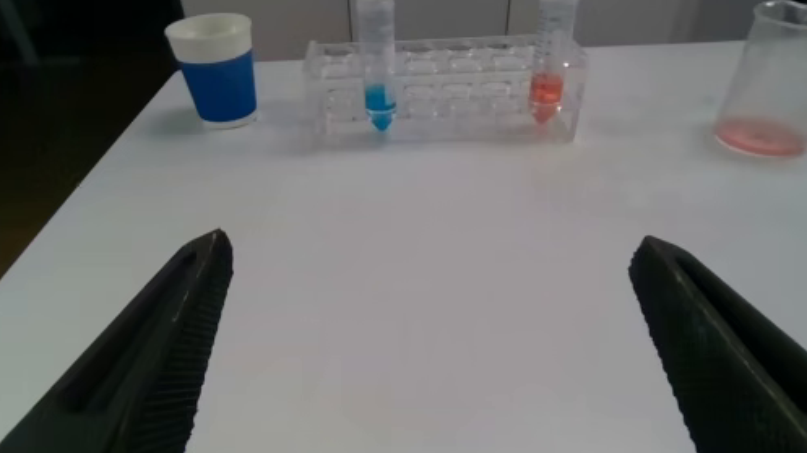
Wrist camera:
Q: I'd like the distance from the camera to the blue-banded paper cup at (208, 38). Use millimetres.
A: Around 457 mm.
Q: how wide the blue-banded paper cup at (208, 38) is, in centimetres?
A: Looks like 6.2 cm.
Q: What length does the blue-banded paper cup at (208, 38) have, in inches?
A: 4.1 in end to end.
